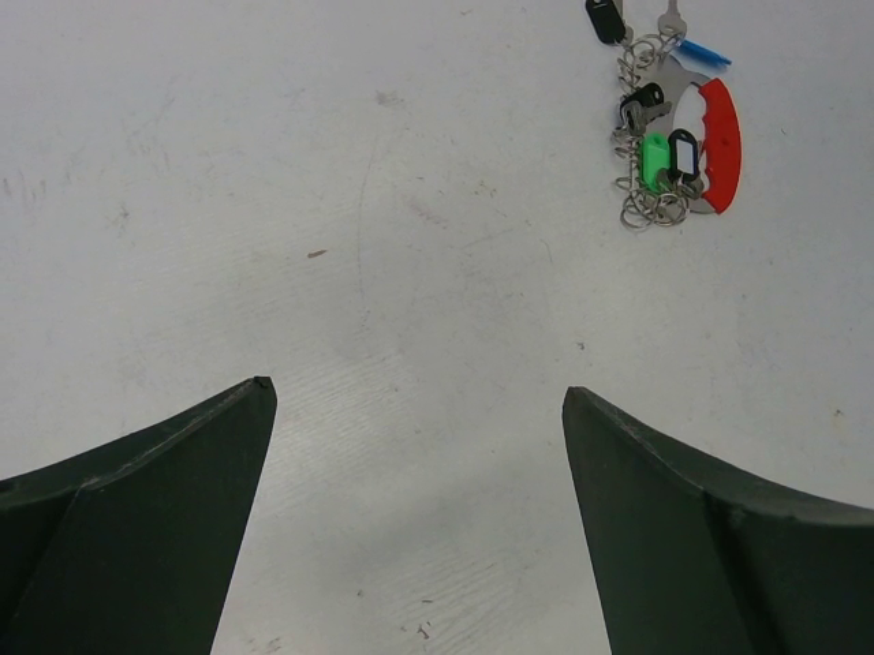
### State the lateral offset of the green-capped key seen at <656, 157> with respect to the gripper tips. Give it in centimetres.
right: 16.5

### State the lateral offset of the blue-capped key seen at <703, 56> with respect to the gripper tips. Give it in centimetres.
right: 21.8

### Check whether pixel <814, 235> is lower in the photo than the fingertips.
no

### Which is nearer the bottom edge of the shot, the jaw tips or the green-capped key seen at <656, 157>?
the jaw tips

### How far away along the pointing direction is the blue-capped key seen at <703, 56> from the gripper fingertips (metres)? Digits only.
0.369

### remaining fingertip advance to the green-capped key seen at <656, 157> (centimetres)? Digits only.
27.1

